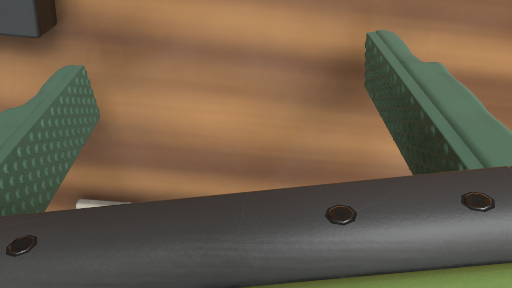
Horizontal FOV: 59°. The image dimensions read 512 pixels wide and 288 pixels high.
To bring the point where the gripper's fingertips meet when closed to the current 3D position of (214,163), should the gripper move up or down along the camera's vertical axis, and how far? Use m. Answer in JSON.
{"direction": "down", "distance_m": 0.037}

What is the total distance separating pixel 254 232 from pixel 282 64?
14.1cm

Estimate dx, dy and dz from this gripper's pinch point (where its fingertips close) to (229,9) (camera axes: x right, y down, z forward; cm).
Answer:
(0.1, -2.8, 0.4)

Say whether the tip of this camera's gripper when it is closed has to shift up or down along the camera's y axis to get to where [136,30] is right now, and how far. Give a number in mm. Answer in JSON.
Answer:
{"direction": "up", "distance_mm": 21}

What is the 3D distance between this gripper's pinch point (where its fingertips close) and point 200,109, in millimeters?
33

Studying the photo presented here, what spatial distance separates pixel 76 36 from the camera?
0.192 meters

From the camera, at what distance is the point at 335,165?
228 mm

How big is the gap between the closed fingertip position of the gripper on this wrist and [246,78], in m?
0.021

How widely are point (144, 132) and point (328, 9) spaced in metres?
0.101

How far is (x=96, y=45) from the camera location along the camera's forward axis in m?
0.194

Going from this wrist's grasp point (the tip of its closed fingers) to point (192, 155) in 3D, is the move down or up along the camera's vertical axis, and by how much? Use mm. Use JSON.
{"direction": "down", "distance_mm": 33}

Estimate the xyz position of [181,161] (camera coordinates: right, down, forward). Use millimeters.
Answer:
(-37, 9, 225)

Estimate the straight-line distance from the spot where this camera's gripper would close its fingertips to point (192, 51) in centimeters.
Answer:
2.4

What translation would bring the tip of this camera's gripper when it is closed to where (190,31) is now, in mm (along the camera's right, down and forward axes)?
(-16, -20, 9)

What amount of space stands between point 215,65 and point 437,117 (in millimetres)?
111

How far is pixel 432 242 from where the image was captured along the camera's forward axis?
6.3cm

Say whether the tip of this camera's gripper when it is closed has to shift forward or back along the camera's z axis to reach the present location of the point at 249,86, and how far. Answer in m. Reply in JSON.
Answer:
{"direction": "forward", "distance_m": 0.022}

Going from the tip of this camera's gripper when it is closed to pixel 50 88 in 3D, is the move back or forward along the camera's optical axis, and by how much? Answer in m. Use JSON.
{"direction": "back", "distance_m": 0.024}

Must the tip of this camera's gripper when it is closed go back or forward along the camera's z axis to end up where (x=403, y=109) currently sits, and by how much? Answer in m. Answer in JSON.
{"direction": "back", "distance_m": 0.048}

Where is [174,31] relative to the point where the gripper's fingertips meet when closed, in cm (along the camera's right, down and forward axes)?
(-2.3, -2.0, 0.9)
